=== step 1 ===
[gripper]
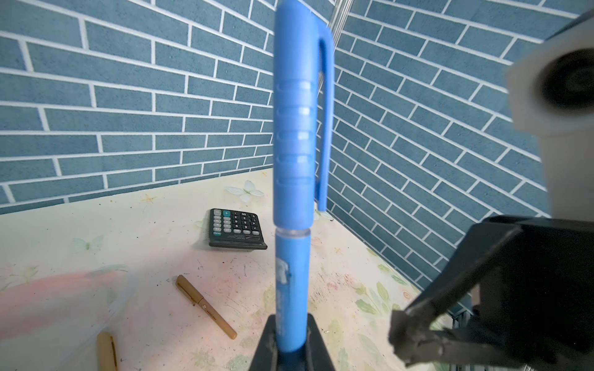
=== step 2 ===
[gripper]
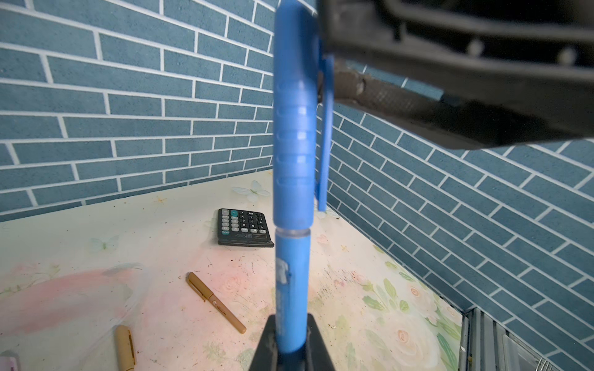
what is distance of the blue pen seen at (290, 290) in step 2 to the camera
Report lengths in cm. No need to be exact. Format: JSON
{"answer_cm": 6}
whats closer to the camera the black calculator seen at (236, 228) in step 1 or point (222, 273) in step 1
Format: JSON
{"answer": "point (222, 273) in step 1"}
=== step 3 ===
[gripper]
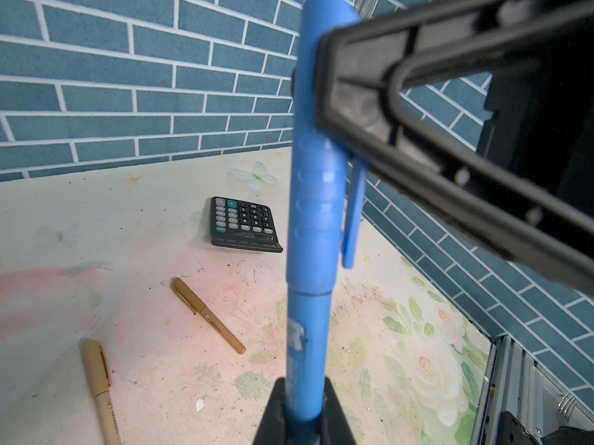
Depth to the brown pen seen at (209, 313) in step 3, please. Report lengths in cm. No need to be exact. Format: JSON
{"answer_cm": 34}
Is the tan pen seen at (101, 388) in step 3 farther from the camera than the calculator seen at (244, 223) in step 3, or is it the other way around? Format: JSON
{"answer": "calculator"}
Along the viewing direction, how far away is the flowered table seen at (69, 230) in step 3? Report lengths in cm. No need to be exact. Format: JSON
{"answer_cm": 36}
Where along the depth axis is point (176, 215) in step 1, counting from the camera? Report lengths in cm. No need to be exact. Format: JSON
{"answer_cm": 47}
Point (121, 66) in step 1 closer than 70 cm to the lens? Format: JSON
{"answer": true}
